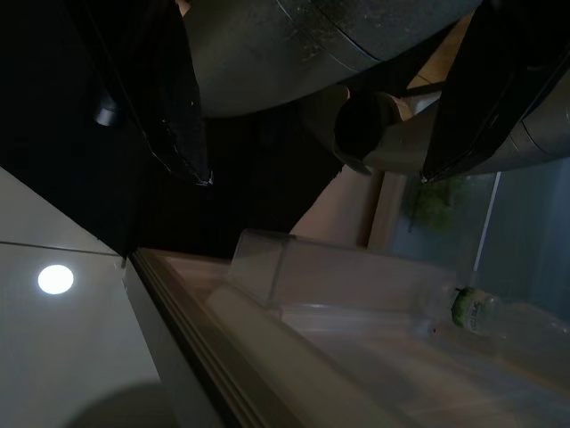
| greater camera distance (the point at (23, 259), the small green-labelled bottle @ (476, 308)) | the point at (23, 259) |
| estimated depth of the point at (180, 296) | 38 cm |
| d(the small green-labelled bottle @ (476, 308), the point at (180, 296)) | 37 cm |
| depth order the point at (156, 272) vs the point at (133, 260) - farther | the point at (133, 260) |
